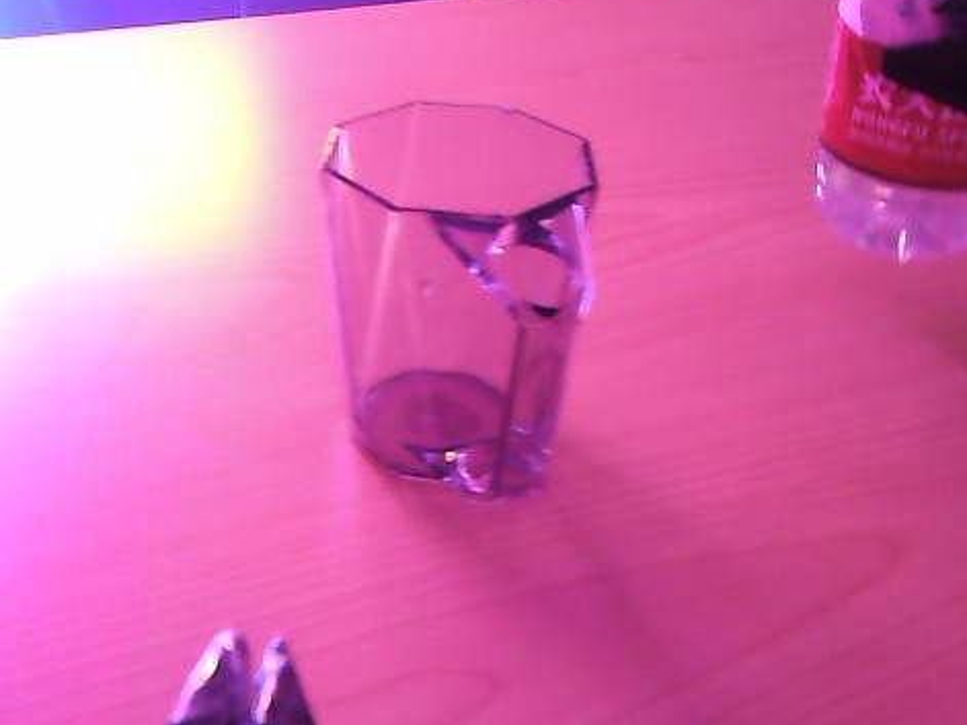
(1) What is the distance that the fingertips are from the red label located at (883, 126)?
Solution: 13.3 inches
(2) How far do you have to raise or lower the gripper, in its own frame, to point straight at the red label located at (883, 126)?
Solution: down: 1.2 inches
